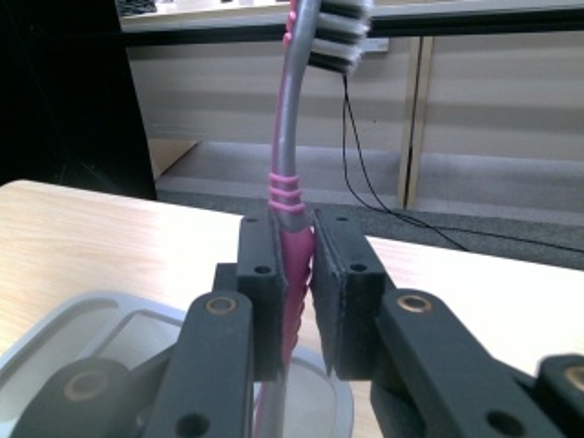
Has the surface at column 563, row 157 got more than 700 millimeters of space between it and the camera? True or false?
true
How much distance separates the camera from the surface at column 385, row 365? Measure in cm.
Close to 7.8 centimeters.
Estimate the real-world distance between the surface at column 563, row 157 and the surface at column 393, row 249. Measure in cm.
Roughly 128.9 centimeters in a straight line.
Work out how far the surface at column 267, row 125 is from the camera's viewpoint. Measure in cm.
Looks like 159.6 centimeters.
